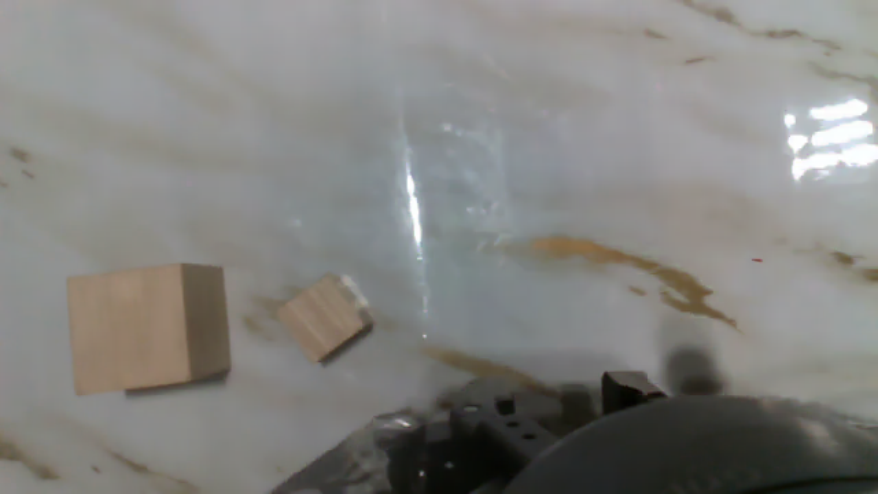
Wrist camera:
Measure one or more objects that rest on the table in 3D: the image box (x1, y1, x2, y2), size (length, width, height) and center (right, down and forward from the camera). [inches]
wooden cube: [67, 265, 230, 395]; [2.1, 1.9, 1.8]; [-5.0, 1.4, 11.2] in
wooden cube: [277, 274, 373, 362]; [1.3, 1.2, 1.1]; [-2.0, 1.3, 11.5] in

